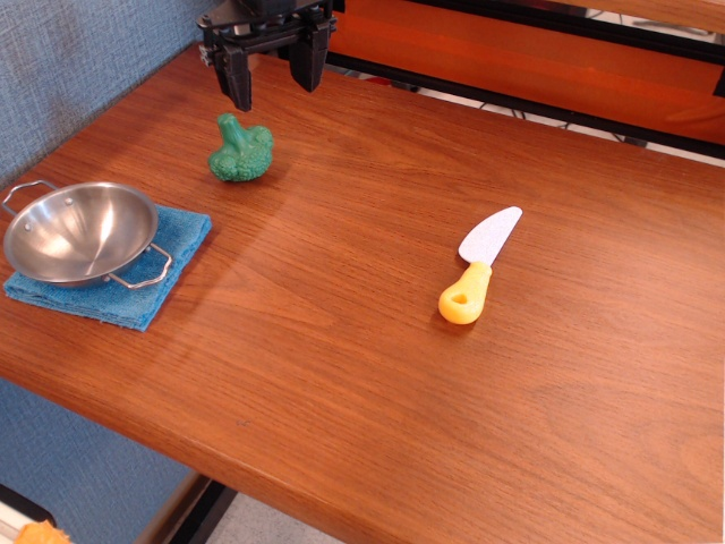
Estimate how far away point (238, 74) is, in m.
0.456
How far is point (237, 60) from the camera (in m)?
0.448
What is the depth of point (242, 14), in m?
0.443
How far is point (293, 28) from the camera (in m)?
0.472
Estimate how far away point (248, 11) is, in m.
0.446
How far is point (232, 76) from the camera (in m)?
0.455
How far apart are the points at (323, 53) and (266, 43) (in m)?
0.044
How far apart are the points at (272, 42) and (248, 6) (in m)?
0.029
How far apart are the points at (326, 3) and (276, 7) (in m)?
0.048
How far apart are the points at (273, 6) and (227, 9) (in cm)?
3.1
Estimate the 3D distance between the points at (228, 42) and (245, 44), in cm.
1.4
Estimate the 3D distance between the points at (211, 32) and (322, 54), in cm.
8.5
